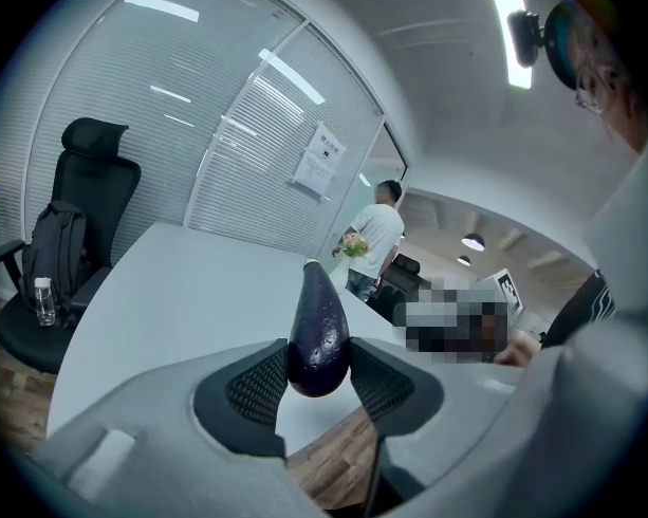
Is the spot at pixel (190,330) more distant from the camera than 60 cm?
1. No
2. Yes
1
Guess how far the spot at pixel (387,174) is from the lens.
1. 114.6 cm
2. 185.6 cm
2
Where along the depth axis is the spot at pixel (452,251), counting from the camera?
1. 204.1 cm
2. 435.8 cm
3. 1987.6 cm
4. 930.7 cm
2
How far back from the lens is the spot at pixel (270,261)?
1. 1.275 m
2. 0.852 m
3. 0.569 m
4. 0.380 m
2
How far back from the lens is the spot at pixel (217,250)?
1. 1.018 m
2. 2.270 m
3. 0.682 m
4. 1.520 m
3
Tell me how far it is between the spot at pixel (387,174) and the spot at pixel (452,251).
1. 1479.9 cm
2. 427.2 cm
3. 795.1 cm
2
